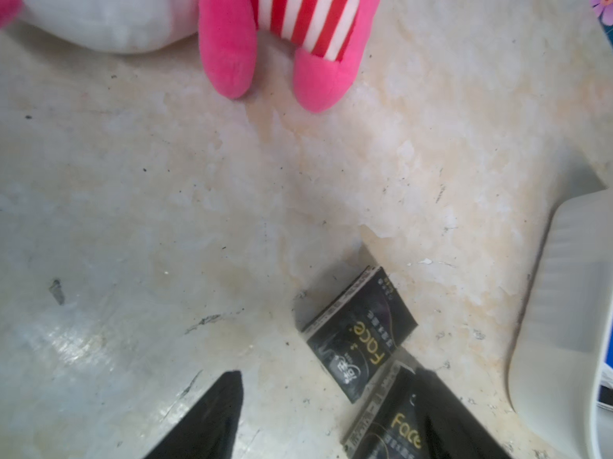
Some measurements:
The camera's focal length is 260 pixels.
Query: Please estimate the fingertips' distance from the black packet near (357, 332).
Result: 6 cm
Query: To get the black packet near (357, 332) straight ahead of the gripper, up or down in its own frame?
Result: down
